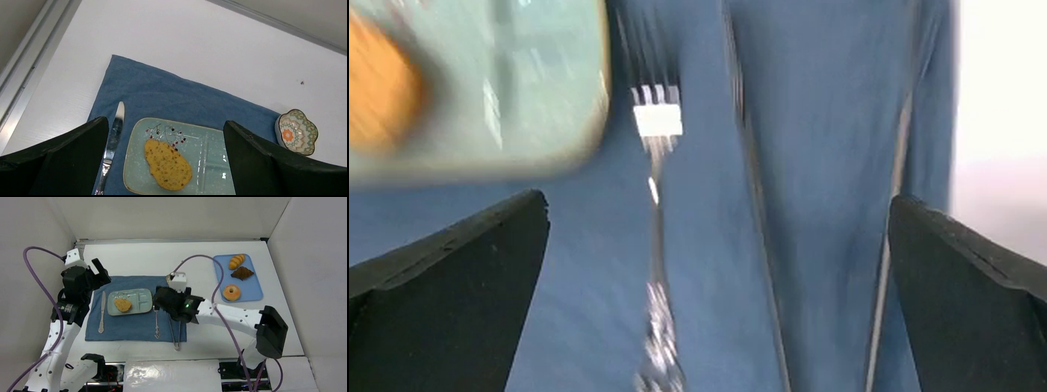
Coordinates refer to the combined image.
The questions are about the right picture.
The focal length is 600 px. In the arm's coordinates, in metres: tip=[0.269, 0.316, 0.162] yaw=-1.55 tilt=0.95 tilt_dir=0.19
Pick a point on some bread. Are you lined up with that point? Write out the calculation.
Bread: at (362, 75)
Where the gripper would land if lowered vertically: (792, 189)
Gap right in the image ≈ -0.217 m
Gap up in the image ≈ 0.056 m
Image right, in the arm's axes = (cos(yaw), sin(yaw)) = (cos(-1.55), sin(-1.55)) = (0.021, -1.000)
Image up, in the arm's axes = (-sin(yaw), cos(yaw)) = (1.000, 0.021)
Move = gap right * image right + gap up * image up = -0.217 * (0.021, -1.000) + 0.056 * (1.000, 0.021) = (0.051, 0.218) m
Target = tip + move = (0.269, 0.316) + (0.051, 0.218) = (0.320, 0.534) m
Length of the move = sqrt(0.051^2 + 0.218^2) = 0.224 m
Lined up (within 0.02 m)? 0.224 >= 0.02, so no
